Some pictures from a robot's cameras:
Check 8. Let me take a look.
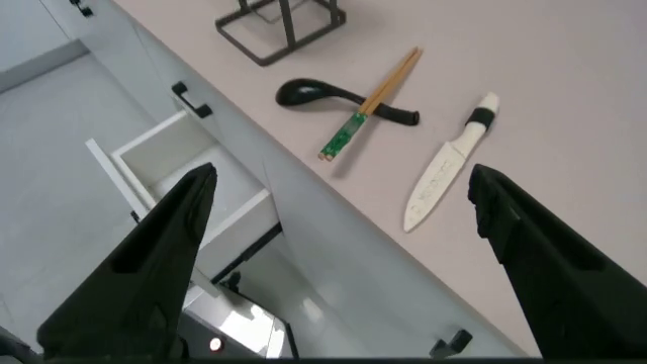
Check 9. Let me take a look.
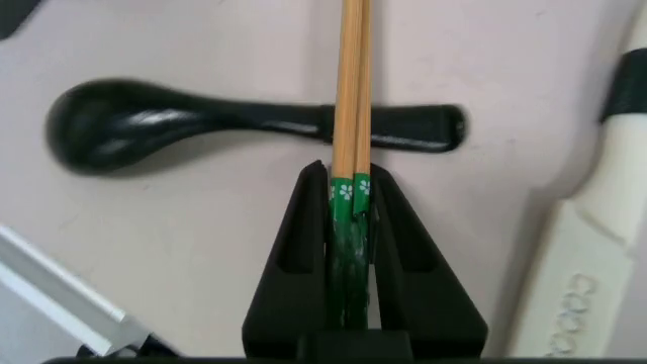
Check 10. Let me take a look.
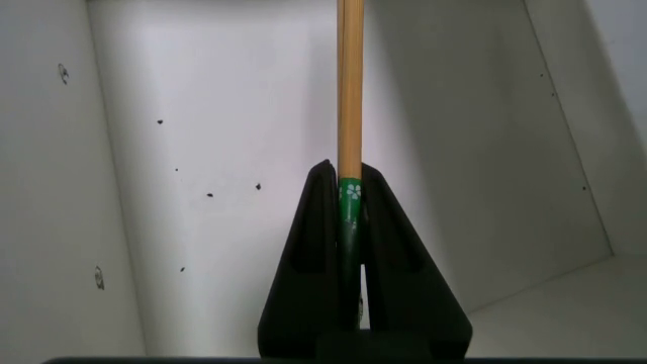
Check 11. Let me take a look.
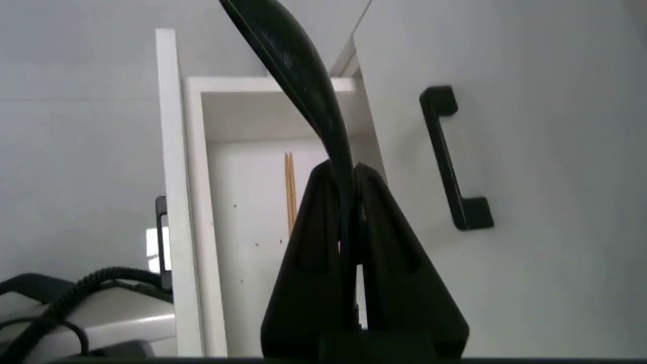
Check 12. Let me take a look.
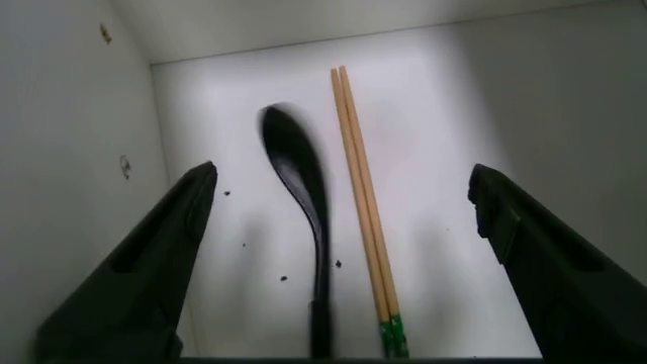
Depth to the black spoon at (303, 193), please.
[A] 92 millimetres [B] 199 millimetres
[B] 199 millimetres
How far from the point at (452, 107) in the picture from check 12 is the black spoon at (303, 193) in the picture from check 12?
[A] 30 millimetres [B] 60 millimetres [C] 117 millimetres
[C] 117 millimetres
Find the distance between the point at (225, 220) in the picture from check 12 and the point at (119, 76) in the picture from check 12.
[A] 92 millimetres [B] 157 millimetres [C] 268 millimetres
[A] 92 millimetres
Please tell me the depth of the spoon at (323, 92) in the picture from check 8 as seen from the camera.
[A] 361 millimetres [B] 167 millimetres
[A] 361 millimetres
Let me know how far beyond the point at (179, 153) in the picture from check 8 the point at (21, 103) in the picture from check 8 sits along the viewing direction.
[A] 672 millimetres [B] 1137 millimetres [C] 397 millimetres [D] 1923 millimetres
[A] 672 millimetres
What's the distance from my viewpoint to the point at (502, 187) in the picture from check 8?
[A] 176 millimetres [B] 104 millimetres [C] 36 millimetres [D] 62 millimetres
[B] 104 millimetres
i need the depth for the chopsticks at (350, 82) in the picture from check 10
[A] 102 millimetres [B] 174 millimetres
[A] 102 millimetres
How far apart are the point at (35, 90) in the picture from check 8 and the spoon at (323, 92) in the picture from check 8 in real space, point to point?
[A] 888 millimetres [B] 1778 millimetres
[B] 1778 millimetres
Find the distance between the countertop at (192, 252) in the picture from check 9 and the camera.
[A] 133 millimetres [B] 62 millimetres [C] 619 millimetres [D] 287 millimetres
[A] 133 millimetres
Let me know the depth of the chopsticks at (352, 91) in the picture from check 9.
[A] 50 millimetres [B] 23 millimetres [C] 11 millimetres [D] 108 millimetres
[D] 108 millimetres
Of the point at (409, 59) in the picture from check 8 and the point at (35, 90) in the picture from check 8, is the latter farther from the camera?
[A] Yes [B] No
[A] Yes
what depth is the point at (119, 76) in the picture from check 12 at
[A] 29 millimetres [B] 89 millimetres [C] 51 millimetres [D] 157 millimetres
[D] 157 millimetres
